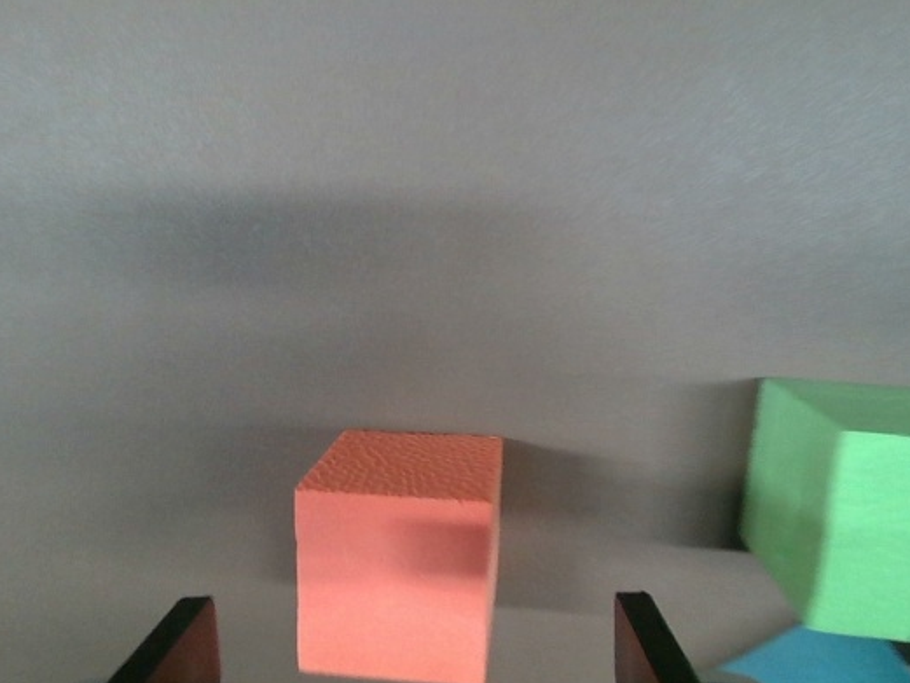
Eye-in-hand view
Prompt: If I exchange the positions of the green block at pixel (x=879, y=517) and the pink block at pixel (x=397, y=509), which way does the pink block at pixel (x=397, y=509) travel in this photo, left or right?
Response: right

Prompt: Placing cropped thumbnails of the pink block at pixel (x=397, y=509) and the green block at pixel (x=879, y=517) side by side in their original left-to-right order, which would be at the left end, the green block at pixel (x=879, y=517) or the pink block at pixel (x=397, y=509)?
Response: the pink block

